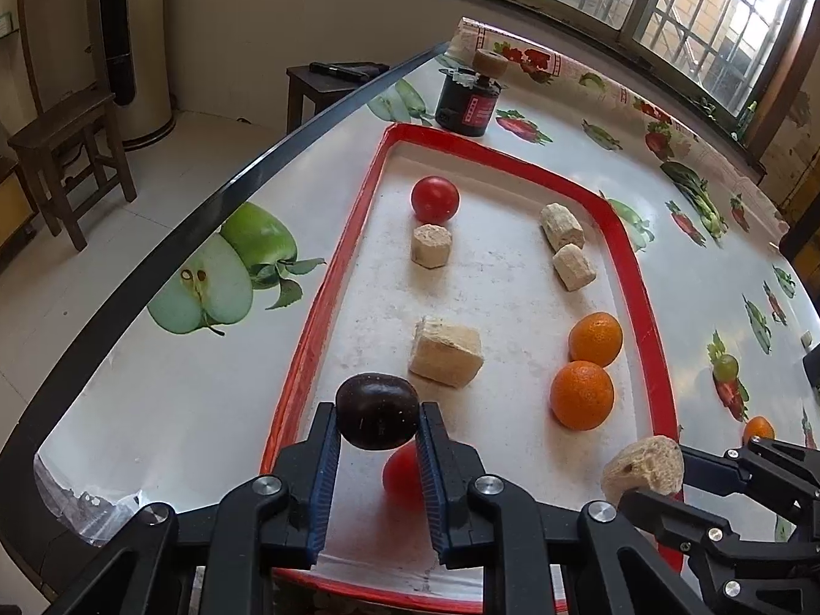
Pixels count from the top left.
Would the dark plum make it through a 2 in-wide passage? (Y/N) Y
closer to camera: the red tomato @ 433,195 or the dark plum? The dark plum, by the look of it.
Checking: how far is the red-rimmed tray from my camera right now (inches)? Estimated at 5.2 in.
